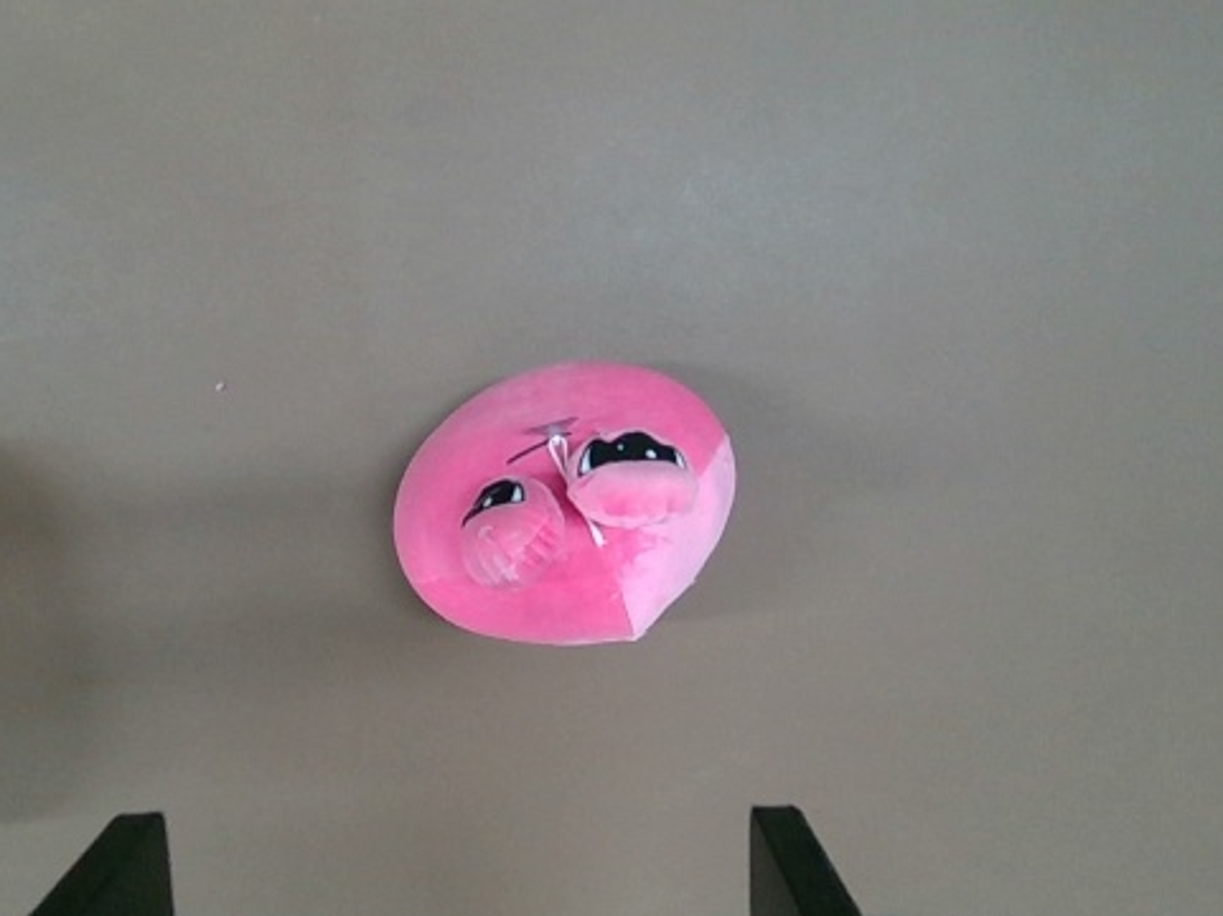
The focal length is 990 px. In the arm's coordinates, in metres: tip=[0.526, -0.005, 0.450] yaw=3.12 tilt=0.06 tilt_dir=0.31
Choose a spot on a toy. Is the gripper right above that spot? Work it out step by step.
Toy: pixel (563, 505)
Going straight down, the gripper lands at: (529, 528)
Gap right in the image ≈ 0.015 m
Gap up in the image ≈ 0.004 m
Image right, in the arm's axes = (cos(yaw), sin(yaw)) = (cos(3.12), sin(3.12)) = (-1.000, 0.022)
Image up, in the arm's axes = (-sin(yaw), cos(yaw)) = (-0.022, -1.000)
Move = gap right × image right + gap up × image up = 0.015 × (-1.000, 0.022) + 0.004 × (-0.022, -1.000) = (-0.015, -0.004) m
New position = tip + move = (0.526, -0.005) + (-0.015, -0.004) = (0.511, -0.009) m
Length of the move = √((-0.015)² + (-0.004)²) = 0.016 m
Lined up (within 0.02 m)? 0.016 < 0.02, so yes
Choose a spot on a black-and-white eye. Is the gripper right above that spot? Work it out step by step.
Black-and-white eye: pixel (636, 446)
Going straight down, the gripper lands at: (529, 528)
Gap right in the image ≈ 0.048 m
Gap up in the image ≈ 0.031 m
Image right, in the arm's axes = (cos(yaw), sin(yaw)) = (cos(3.12), sin(3.12)) = (-1.000, 0.022)
Image up, in the arm's axes = (-sin(yaw), cos(yaw)) = (-0.022, -1.000)
Move = gap right × image right + gap up × image up = 0.048 × (-1.000, 0.022) + 0.031 × (-0.022, -1.000) = (-0.049, -0.030) m
New position = tip + move = (0.526, -0.005) + (-0.049, -0.030) = (0.477, -0.035) m
Length of the move = √((-0.049)² + (-0.030)²) = 0.057 m
Lined up (within 0.02 m)? 0.057 ≥ 0.02, so no
